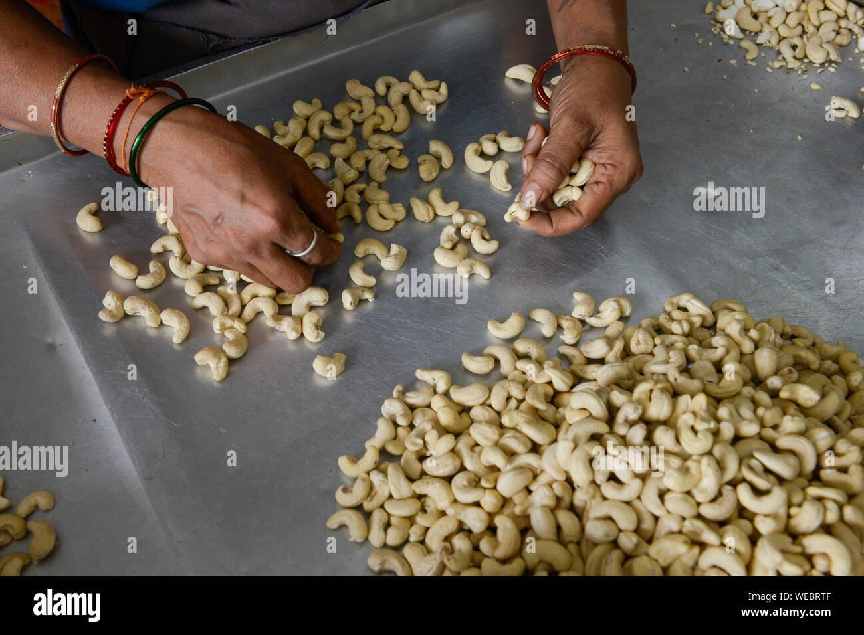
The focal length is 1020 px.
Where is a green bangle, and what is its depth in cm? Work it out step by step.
Position in the image: (150, 125)
Endpoints: (129, 175), (190, 97)
Size in the image = √((190 - 129)² + (175 - 97)²) = 99 px
Real size ≈ 5.7 cm
Distance = focal length × real size / size in the image = 1020 × 5.7 / 99 = 58.7 cm
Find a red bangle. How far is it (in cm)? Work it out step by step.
Position in the image: (581, 52)
Endpoints: (532, 82), (627, 55)
Size in the image = √((627 - 532)² + (82 - 55)²) = 99 px
Real size ≈ 6.3 cm
Distance = focal length × real size / size in the image = 1020 × 6.3 / 99 = 64.9 cm
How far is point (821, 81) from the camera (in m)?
0.765
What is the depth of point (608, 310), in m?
0.627
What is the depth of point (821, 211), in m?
0.693
